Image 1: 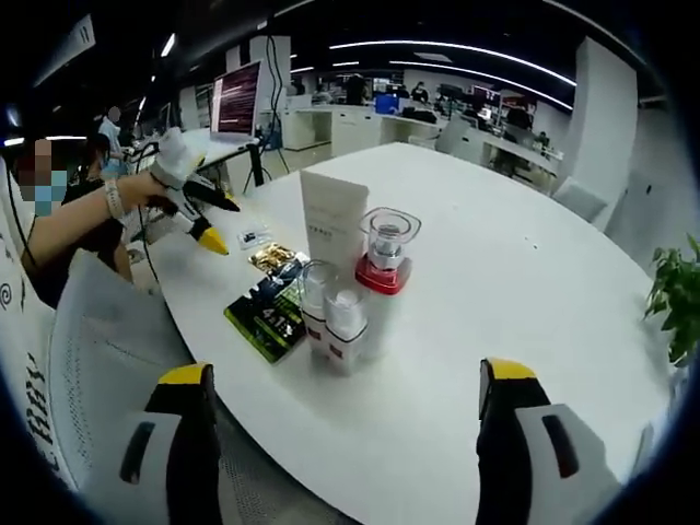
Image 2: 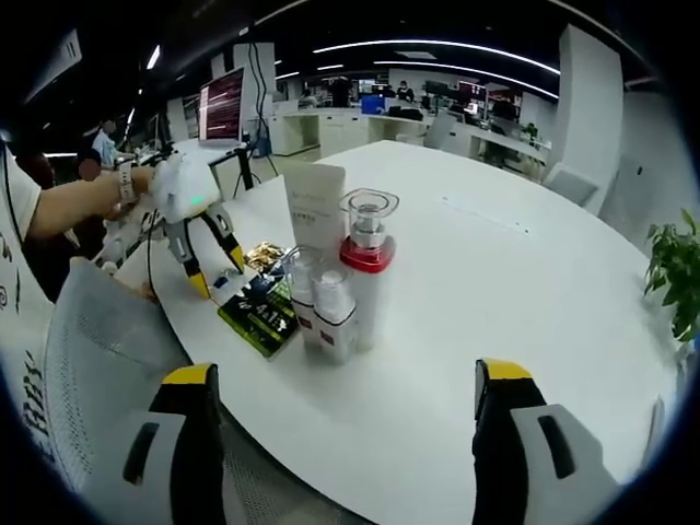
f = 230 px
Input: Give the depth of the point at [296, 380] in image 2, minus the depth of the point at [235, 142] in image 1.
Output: -32.3 centimeters.
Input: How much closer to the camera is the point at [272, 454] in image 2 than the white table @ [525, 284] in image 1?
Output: 17.4 centimeters.
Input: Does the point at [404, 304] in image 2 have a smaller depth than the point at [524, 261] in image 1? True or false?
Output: True.
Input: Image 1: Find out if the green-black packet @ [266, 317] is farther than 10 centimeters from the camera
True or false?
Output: True.
